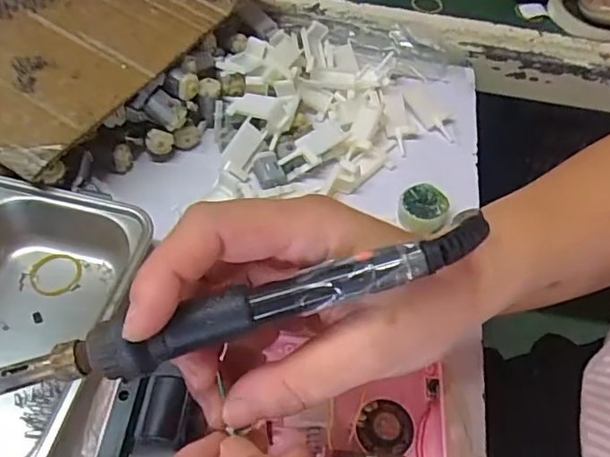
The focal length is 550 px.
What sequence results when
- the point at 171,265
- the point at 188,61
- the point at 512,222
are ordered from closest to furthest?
the point at 171,265 → the point at 512,222 → the point at 188,61

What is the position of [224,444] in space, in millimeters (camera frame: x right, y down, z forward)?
(-29, 78, 201)

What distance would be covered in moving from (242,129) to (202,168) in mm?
41

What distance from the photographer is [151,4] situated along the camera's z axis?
1.377ft

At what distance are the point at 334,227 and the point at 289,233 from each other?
0.017m

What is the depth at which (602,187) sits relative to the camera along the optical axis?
29.9cm

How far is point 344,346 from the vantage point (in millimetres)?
193

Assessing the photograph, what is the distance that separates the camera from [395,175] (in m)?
0.420

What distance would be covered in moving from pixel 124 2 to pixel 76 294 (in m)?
0.225

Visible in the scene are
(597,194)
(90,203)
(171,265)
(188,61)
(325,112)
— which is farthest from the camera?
(325,112)

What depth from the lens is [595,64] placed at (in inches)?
19.43

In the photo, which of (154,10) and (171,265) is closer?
(171,265)

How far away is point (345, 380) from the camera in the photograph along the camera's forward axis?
194 mm

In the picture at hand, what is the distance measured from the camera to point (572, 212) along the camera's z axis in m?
0.280

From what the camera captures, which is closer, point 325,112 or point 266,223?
point 266,223

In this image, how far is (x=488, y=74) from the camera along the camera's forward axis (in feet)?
1.672

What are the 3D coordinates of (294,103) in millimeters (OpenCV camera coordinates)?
(-8, -97, 431)

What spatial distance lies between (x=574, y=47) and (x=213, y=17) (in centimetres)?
32.9

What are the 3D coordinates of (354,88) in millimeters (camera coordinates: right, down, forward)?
(40, -112, 442)

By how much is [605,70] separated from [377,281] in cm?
42.8

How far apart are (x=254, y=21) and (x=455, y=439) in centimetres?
37.0

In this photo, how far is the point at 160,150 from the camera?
0.403 meters

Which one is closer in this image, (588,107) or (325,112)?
(325,112)
